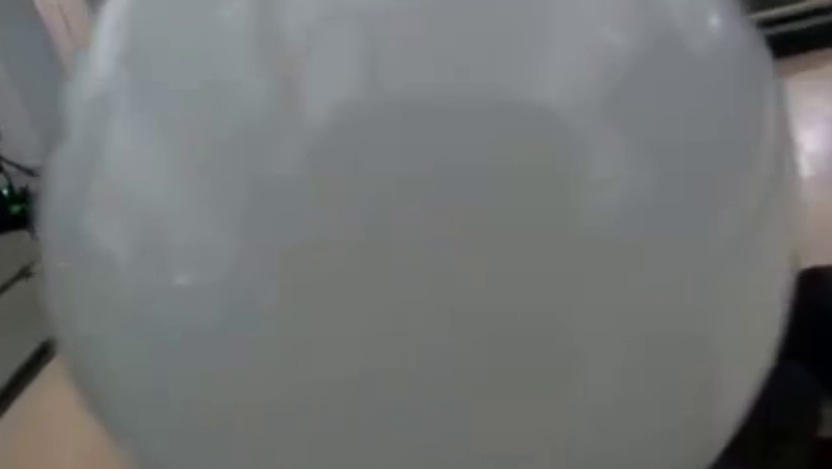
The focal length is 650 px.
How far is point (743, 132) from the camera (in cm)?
5.0
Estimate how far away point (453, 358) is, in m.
0.050
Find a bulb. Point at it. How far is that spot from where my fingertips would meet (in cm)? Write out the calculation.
Where the fingertips would meet: pixel (426, 425), depth ≈ 10.9 cm
Bulb: pixel (419, 201), depth ≈ 4.9 cm
Ahead = object depth - fingertip depth = 4.9 - 10.9 = -6.0 cm
Right of the fingertips ≈ -0.6 cm
Down from the fingertips ≈ -2.7 cm
Total distance = sqrt(ahead^2 + right^2 + down^2) = sqrt((-6.0)^2 + (-0.6)^2 + (-2.7)^2) = 6.6 cm
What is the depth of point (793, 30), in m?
0.500
